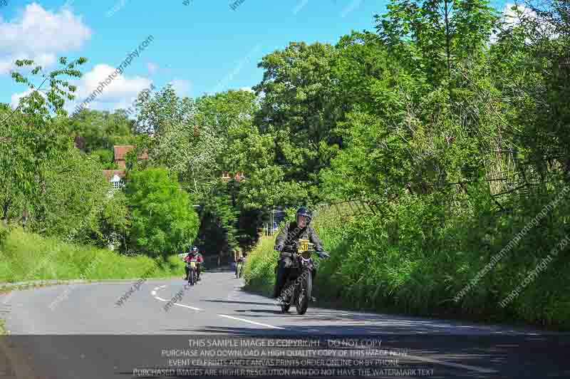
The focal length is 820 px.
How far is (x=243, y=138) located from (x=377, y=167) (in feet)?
139

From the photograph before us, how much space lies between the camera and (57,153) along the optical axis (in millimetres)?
26047

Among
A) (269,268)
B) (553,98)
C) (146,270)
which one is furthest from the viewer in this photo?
(146,270)

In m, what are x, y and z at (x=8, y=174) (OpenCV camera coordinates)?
(-8.30, -0.44, 24.69)

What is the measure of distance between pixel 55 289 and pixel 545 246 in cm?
2736

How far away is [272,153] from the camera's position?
6109 cm

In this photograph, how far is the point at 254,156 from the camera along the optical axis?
200ft

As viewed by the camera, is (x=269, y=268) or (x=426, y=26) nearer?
(x=426, y=26)

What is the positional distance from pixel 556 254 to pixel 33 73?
57.1 feet

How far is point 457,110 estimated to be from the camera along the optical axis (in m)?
20.9

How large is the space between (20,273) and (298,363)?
38252mm

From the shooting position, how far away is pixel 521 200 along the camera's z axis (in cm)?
1419

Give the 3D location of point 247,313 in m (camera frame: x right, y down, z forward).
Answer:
(-0.77, 2.56, 17.03)

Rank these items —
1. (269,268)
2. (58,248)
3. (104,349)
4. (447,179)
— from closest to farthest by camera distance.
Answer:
(104,349)
(447,179)
(269,268)
(58,248)

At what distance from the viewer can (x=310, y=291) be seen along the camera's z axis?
16.4 meters

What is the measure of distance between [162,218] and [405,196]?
55.5 metres

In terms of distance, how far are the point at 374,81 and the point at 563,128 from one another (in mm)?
17852

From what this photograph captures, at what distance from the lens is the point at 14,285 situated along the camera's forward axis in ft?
125

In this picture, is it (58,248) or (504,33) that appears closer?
(504,33)

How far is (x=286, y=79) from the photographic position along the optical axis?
6147cm

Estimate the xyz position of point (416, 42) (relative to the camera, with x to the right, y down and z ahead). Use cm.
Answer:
(390, -437, 2444)

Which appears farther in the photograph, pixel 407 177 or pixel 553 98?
pixel 407 177

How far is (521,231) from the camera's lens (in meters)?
13.9
